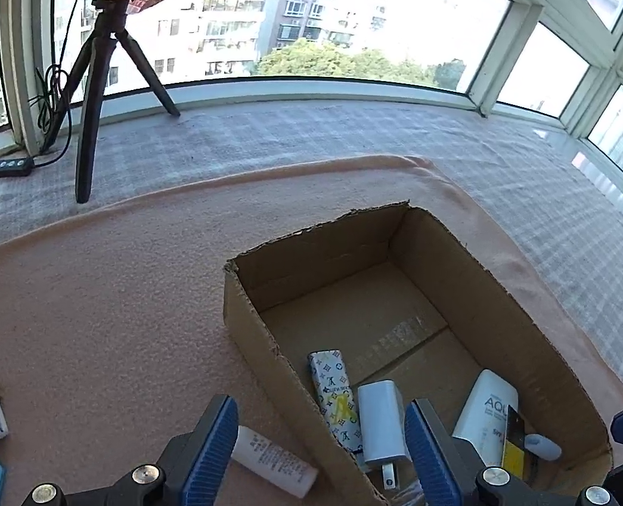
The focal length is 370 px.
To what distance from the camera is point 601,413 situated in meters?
0.263

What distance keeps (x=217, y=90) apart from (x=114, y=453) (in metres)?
0.472

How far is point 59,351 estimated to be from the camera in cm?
20.1

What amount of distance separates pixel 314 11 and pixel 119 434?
1.946 feet

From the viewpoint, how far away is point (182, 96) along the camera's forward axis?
45.5 centimetres

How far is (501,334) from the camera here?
249 millimetres

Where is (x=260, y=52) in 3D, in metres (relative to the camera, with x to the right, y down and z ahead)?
(-0.079, -0.311, 0.502)

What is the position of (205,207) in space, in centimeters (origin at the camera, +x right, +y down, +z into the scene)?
(-9.6, -4.4, 32.5)

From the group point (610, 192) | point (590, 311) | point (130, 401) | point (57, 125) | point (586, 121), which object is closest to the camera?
point (130, 401)

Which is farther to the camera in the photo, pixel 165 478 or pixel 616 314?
pixel 616 314

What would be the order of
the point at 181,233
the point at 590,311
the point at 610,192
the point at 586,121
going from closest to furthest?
the point at 181,233, the point at 590,311, the point at 610,192, the point at 586,121

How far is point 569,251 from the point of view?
46.1 centimetres

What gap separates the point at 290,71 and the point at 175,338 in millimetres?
482

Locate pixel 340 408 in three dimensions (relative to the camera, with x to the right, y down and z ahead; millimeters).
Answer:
(17, 93, 206)

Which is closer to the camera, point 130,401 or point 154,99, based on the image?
point 130,401

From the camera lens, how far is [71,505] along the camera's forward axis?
5.6 cm

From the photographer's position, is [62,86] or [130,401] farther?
[62,86]

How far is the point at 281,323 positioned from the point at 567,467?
0.851ft

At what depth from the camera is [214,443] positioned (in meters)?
0.087

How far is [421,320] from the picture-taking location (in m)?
0.281

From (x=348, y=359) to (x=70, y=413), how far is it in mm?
191

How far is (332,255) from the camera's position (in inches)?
10.71

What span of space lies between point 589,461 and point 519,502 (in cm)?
23.5
